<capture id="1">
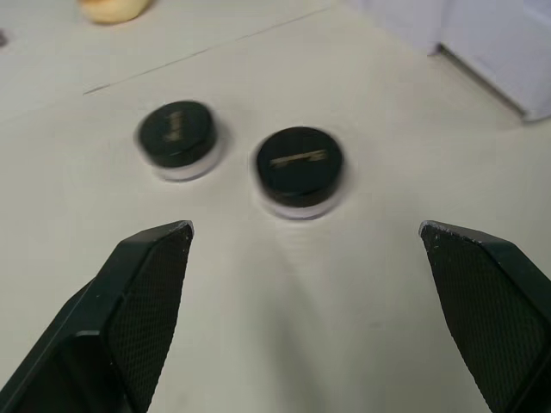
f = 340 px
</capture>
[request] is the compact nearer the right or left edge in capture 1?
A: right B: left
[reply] B
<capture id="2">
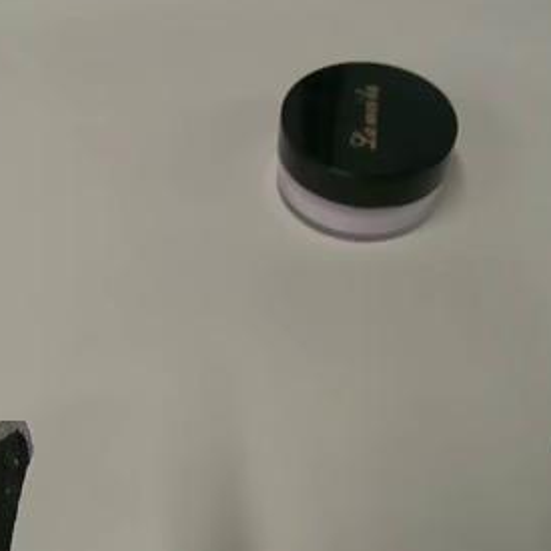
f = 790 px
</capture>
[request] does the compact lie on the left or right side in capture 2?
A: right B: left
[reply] A
